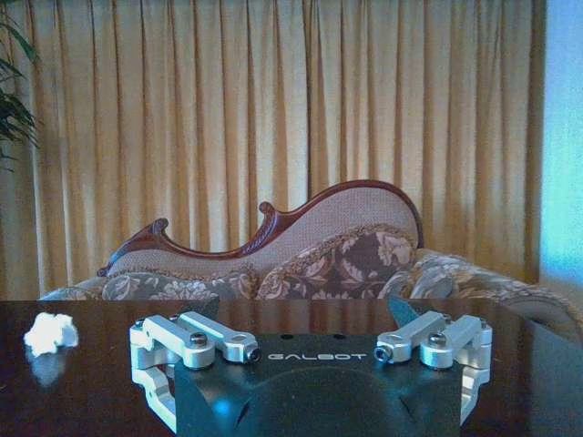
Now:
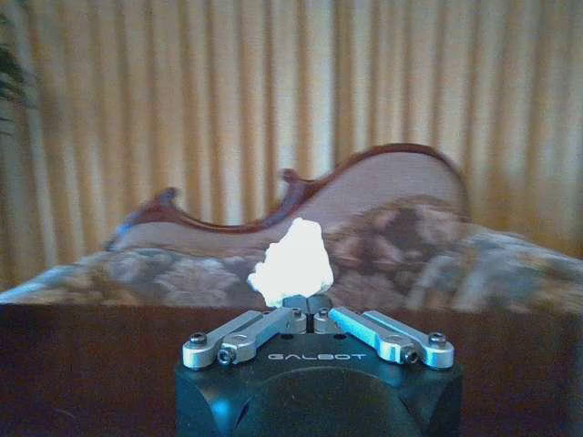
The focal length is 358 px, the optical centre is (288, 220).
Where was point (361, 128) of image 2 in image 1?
[332, 167]
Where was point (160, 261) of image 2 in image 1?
[150, 284]
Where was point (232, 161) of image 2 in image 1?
[217, 195]
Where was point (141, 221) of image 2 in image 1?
[132, 249]
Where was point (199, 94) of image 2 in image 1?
[188, 136]
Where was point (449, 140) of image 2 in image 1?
[411, 176]
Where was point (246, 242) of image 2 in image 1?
[229, 267]
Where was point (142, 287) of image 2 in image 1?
hidden
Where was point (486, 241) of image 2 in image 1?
[432, 262]
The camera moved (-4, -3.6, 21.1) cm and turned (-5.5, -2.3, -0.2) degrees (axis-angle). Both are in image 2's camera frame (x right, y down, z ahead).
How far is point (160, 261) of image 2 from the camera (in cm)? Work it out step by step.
In image 1: (150, 284)
Lens distortion: small
Without the rotation = (150, 284) rotated by (5.5, 2.3, 0.2) degrees = (168, 248)
Shift in y = 248 - 261 = -13 px
Pixels from centre = 248 - 220 = 28 px
Depth = (focal length * move down - pixels from centre * move ahead) / shift = (358 * (-3.6) - 28 * 21.1) / (-13) = (-1288.8 - 590.8) / (-13) = -1879.6 / (-13) = 144.6 cm
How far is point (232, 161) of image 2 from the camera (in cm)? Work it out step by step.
In image 1: (217, 195)
Lens distortion: small
Without the rotation = (217, 195) rotated by (5.5, 2.3, 0.2) degrees = (231, 160)
Shift in x = 231 - 232 = -1 px, too small to triangulate
Depth ~ 218.5 cm
